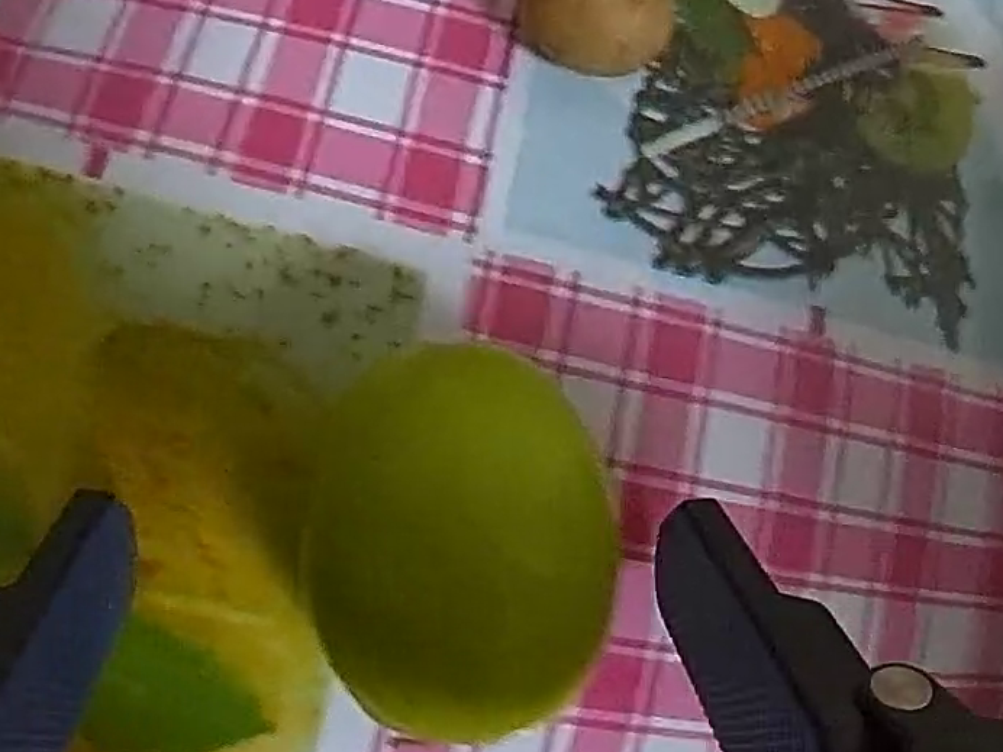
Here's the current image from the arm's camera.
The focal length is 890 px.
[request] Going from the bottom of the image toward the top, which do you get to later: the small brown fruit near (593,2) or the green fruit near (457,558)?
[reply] the small brown fruit
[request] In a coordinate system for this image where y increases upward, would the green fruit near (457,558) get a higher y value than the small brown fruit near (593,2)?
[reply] no
